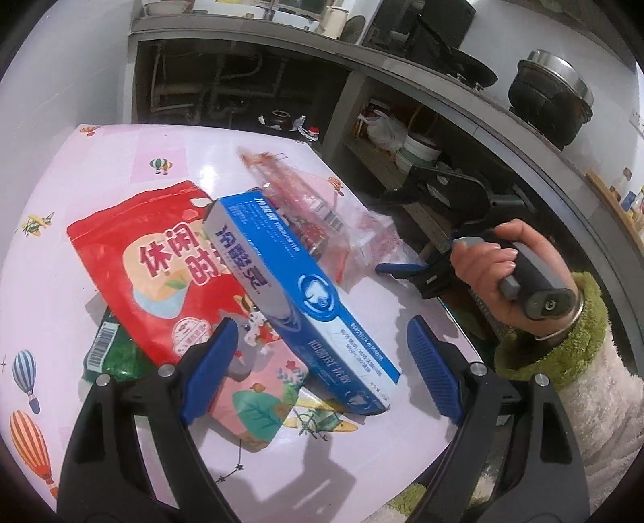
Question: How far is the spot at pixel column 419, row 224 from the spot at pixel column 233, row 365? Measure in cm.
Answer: 76.6 cm

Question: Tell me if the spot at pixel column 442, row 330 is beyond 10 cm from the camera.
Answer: Yes

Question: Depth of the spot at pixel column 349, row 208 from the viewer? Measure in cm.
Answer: 38.5 cm

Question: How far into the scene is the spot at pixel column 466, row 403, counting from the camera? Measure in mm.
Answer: 61 mm

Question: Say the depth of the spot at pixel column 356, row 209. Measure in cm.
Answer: 38.8 cm

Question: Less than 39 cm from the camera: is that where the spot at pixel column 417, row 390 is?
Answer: Yes

